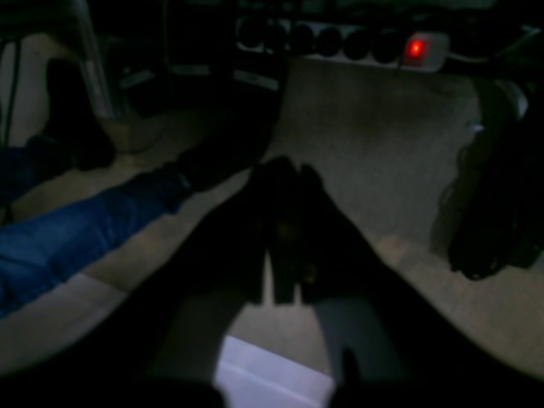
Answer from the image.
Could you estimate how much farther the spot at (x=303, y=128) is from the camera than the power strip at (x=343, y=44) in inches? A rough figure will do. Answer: 7
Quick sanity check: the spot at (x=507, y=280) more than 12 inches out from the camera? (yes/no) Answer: Yes
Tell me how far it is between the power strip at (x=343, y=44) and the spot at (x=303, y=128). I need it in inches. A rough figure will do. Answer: 8
